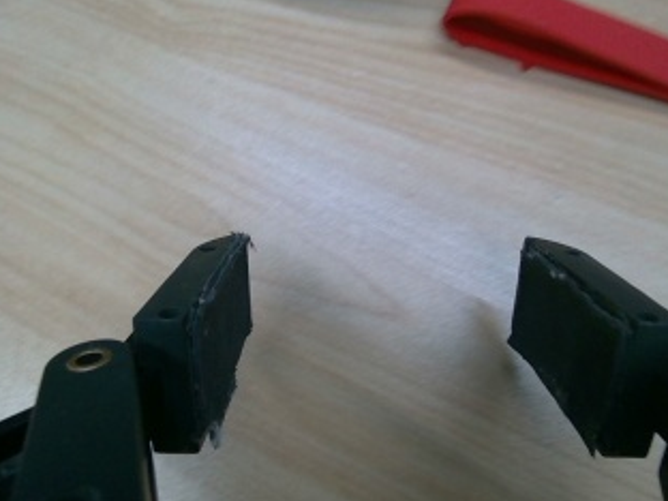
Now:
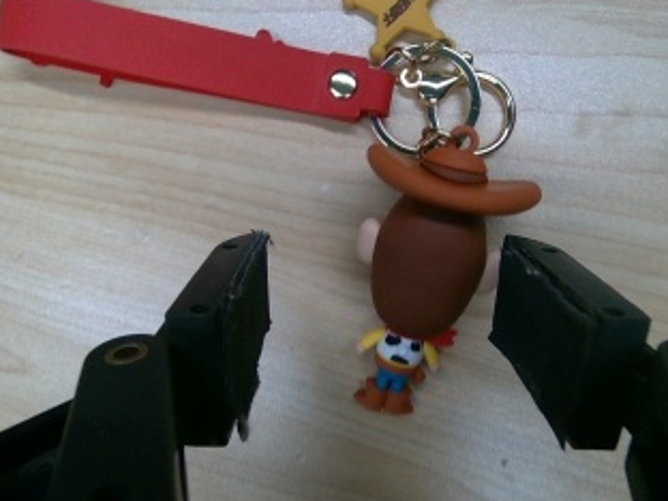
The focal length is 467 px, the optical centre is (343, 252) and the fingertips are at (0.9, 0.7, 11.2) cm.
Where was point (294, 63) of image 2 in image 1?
out of view
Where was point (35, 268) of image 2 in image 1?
[428, 209]
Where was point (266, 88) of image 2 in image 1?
out of view
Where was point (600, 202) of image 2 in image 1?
out of view
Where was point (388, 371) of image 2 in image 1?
out of view
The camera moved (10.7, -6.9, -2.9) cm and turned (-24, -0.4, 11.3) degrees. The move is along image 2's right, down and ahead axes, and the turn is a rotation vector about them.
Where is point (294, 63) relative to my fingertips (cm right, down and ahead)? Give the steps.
Same point in image 1: out of view, so can't triangulate
Estimated depth ≈ 12.4 cm
Right of the camera = (x − centre x) × depth ÷ focal length = (294 − 343) × 12.4 ÷ 467 = -1.3 cm
Down from the camera = (y − centre y) × depth ÷ focal length = (63 − 252) × 12.4 ÷ 467 = -5.0 cm
From the fingertips = (right, down, depth) − fingertips = (-1.3, -5.0, 12.4) − (0.9, 0.7, 11.2) = (-2.2, -5.7, 1.2) cm
Between the fingers? no
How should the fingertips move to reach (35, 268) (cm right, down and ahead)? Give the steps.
Same point in image 1: (428, 209)
Lens distortion: small
Corrected for the turn = (428, 209) rotated by (24, 0.4, -11.3) degrees = (411, -29)
Parallax in x = 411 − 35 = 376 px
Pixels from centre = 411 − 343 = 68 px
Depth = (focal length × move right − pixels from centre × move ahead) ÷ parallax = (467 × 10.7 − 68 × (-2.9)) ÷ 376 = (4996.9 − (-197.2)) ÷ 376 = 5194.1 ÷ 376 = 13.8 cm
Right of the camera = (x − centre x) × depth ÷ focal length = (35 − 343) × 13.8 ÷ 467 = -9.1 cm
Down from the camera = (y − centre y) × depth ÷ focal length = (268 − 252) × 13.8 ÷ 467 = 0.5 cm
From the fingertips = (right, down, depth) − fingertips = (-9.1, 0.5, 13.8) − (0.9, 0.7, 11.2) = (-10.0, -0.2, 2.6) cm
Between the fingers? no
